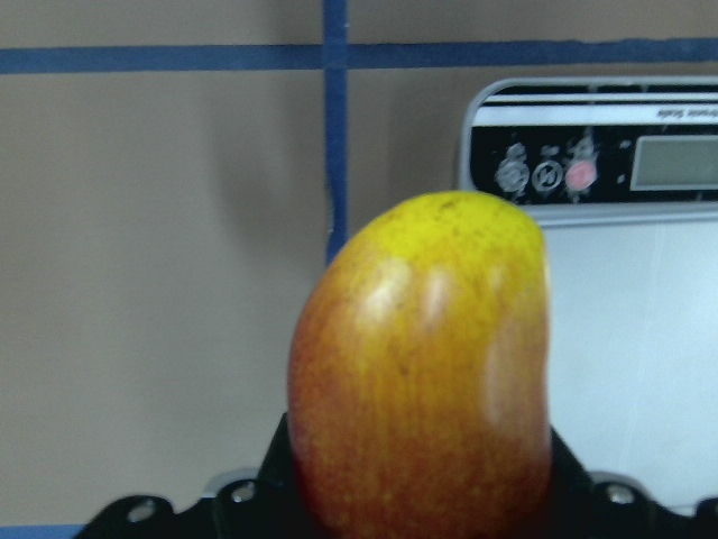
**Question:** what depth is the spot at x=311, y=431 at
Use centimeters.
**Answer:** About 11.7 cm

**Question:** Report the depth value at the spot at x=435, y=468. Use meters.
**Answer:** About 0.109 m

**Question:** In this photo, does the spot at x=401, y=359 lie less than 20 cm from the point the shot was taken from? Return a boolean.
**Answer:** True

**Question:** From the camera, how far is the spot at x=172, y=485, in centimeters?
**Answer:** About 27.3 cm

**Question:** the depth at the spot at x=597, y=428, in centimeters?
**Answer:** About 25.6 cm

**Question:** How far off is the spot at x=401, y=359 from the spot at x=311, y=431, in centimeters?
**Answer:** About 2.8 cm

